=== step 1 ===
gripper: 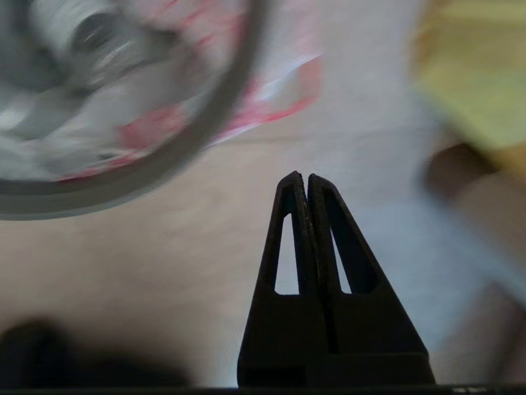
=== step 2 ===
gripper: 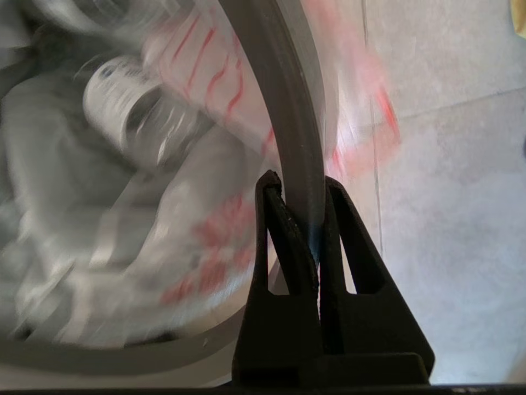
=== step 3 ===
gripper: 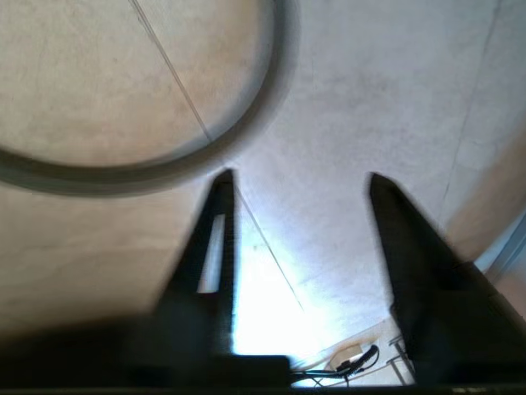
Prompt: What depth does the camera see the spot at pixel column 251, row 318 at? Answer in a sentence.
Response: The spot at pixel column 251, row 318 appears at a camera distance of 26.0 in.

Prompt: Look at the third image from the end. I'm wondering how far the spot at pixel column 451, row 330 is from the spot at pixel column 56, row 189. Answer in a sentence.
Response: Going straight from the spot at pixel column 56, row 189 to the spot at pixel column 451, row 330 covers 33.8 in.

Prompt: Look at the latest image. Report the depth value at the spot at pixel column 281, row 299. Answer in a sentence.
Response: The spot at pixel column 281, row 299 is at a depth of 25.2 in.

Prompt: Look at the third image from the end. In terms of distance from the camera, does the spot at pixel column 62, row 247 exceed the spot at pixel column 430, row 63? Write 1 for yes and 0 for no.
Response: 1

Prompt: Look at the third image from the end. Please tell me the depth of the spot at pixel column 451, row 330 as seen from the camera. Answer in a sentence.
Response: The distance from the camera to the spot at pixel column 451, row 330 is 30.9 in.

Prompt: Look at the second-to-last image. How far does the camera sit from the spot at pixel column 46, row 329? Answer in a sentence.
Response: From where the picture was taken, the spot at pixel column 46, row 329 is about 7.3 in away.

